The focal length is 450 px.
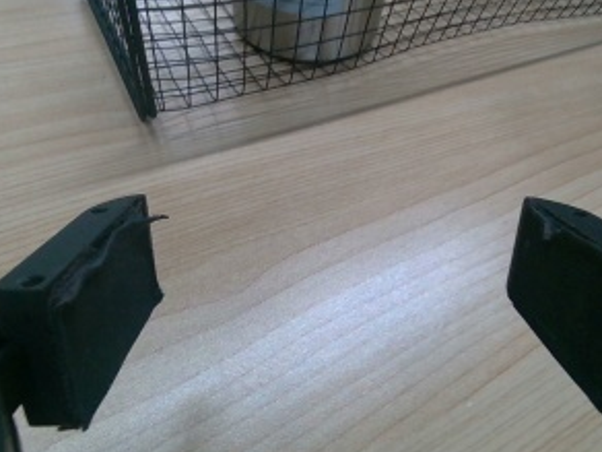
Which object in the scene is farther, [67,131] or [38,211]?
[67,131]

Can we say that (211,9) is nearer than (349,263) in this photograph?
No

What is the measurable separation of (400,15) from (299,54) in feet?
0.312

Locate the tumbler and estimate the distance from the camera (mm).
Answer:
(306, 19), 224 mm

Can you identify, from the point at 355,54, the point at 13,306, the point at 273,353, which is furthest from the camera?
the point at 355,54

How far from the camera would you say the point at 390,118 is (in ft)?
0.764

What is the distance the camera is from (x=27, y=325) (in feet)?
0.212

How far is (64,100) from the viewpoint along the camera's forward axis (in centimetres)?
21.6

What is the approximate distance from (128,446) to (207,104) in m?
0.156

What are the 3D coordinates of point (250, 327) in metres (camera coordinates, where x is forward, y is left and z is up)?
(0.161, 0.018, -0.036)

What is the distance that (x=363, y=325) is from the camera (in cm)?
16.5

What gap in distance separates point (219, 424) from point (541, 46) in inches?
11.69

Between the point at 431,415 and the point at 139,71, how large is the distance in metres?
0.173

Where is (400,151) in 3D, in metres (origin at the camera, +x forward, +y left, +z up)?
(0.220, -0.049, 0.036)

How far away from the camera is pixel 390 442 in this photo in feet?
0.470

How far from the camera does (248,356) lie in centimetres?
15.5

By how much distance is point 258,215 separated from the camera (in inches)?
7.44

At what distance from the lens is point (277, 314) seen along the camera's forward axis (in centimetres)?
16.5
